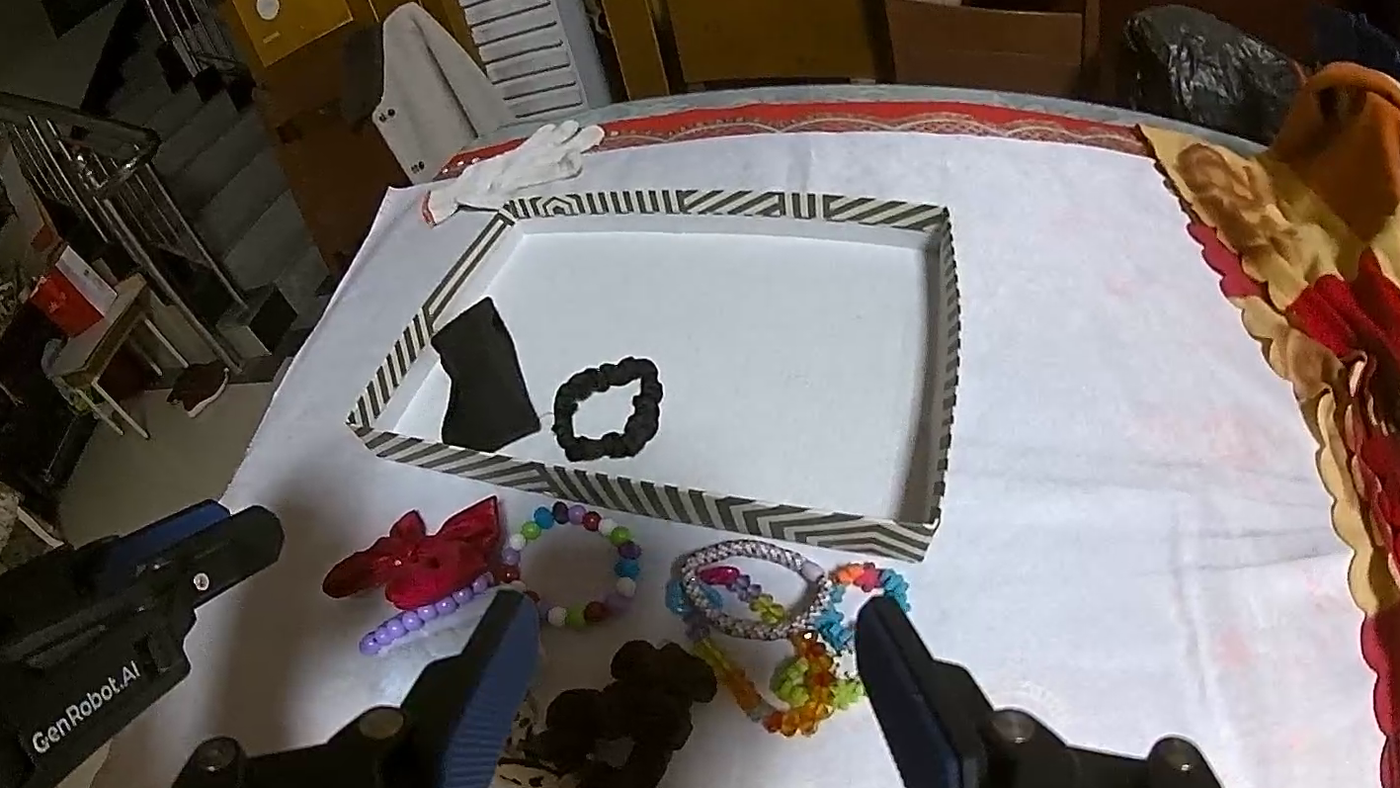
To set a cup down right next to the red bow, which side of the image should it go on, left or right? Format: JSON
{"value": "left"}
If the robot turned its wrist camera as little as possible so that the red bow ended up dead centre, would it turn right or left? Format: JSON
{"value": "left"}
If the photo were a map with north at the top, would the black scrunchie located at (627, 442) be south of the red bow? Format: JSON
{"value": "no"}
